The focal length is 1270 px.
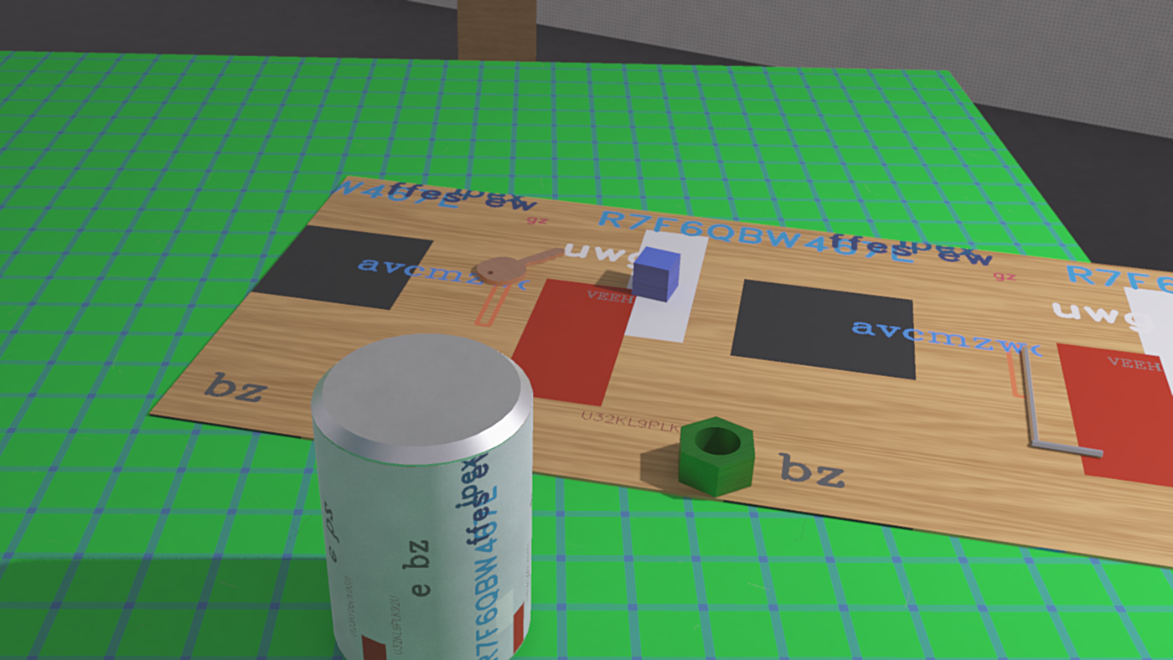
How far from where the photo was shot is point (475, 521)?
1.367ft

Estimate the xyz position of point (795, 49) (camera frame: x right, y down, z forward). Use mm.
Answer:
(566, -759, 3446)

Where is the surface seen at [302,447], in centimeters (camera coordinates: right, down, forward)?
(-12.8, 5.3, 57.4)

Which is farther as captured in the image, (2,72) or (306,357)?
(2,72)

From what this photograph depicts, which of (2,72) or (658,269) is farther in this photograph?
(2,72)

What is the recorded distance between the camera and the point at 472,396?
422mm

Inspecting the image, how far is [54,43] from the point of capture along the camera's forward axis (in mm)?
3465

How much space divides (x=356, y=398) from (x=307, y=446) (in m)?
0.17

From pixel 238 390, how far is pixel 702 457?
225mm

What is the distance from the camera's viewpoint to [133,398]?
602mm

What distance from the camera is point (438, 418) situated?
1.349ft

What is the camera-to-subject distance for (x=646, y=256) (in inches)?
27.14

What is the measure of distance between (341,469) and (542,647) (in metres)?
0.12

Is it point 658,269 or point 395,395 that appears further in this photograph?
point 658,269

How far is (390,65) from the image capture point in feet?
3.21

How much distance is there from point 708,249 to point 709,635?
0.30 m

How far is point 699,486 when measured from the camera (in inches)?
21.76
